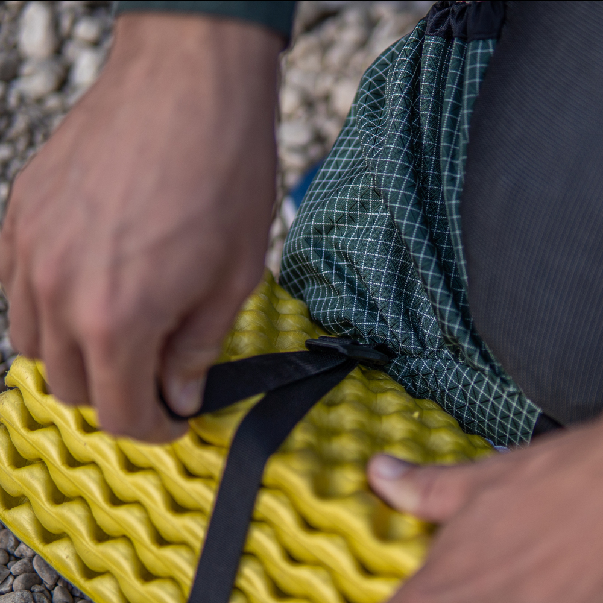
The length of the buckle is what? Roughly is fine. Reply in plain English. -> Best guess, 3 cm.
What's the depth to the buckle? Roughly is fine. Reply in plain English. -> The buckle sits about 31 cm away.
